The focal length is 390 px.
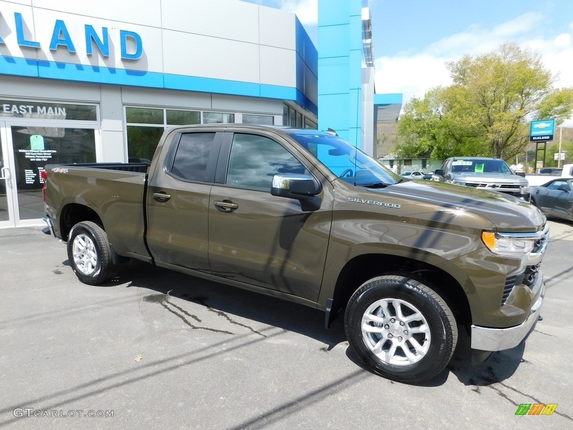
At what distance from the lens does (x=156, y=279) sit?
17.8 feet

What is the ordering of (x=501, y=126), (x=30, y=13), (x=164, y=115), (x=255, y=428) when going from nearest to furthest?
(x=255, y=428), (x=30, y=13), (x=164, y=115), (x=501, y=126)

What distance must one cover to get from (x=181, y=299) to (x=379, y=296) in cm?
259

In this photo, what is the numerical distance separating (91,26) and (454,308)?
32.6 ft

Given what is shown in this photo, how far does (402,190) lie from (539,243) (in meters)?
1.04

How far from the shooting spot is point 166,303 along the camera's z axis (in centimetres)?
452

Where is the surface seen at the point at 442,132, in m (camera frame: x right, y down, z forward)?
(19.49, -10.32, 49.38)

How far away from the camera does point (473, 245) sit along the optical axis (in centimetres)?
264

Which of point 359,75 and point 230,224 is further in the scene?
point 359,75

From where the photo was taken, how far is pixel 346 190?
10.3ft

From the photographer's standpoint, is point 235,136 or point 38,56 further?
point 38,56

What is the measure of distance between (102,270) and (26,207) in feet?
19.6

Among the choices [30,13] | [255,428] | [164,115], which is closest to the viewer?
[255,428]

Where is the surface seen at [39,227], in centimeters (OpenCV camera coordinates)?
(-579, 30, 926)

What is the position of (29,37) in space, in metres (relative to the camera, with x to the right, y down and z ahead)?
(-5.61, -3.87, 8.63)

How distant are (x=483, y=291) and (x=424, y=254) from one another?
438 millimetres

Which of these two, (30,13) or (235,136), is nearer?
(235,136)

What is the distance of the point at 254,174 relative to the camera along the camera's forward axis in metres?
3.66

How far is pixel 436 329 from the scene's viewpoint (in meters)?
2.77

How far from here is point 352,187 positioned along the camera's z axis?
3.16 m

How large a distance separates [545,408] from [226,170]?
3.13m

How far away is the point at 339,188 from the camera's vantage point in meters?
3.17

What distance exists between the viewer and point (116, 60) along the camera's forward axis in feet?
31.4
